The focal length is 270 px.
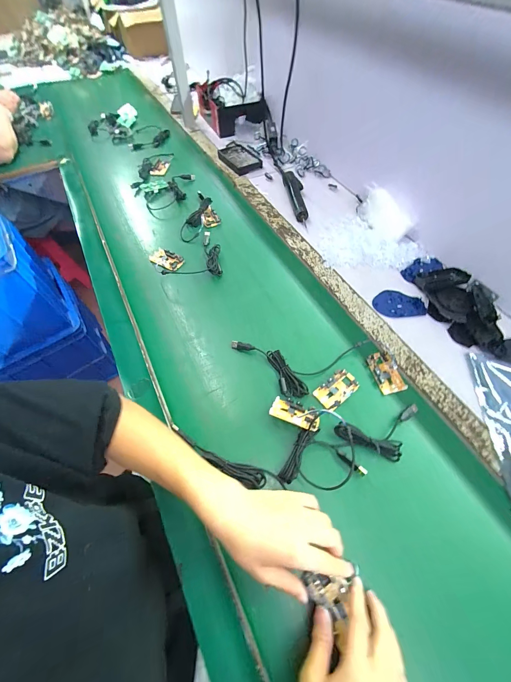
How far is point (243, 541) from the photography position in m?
0.289

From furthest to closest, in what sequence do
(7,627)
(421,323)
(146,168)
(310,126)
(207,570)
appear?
(310,126) → (146,168) → (421,323) → (207,570) → (7,627)

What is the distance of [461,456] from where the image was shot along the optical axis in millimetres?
417

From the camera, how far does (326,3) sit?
69.1cm

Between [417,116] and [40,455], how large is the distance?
127.0cm

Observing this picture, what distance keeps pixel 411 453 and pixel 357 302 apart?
1.033 feet

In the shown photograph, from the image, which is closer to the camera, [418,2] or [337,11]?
[418,2]

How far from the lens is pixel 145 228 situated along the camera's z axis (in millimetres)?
761

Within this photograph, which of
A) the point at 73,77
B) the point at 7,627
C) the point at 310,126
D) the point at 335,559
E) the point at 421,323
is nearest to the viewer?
the point at 7,627

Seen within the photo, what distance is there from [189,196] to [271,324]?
1.791 feet

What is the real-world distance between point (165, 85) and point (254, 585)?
211.4 cm

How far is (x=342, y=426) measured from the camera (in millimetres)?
431

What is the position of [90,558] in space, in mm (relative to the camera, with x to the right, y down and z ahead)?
(-150, 197, 245)

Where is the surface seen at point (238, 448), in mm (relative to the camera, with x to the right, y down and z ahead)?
(-27, 179, 448)

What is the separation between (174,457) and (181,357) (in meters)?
0.229

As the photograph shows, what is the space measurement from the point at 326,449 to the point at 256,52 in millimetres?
1237

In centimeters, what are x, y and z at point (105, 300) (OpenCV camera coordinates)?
(-32.7, -8.8, 58.7)

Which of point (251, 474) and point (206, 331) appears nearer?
point (251, 474)

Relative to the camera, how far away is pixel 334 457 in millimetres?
426

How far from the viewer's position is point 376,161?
3.381ft

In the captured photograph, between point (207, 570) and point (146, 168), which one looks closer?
point (207, 570)

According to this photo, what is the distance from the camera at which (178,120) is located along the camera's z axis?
123.3 cm

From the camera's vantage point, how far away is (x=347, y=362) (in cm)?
51.8
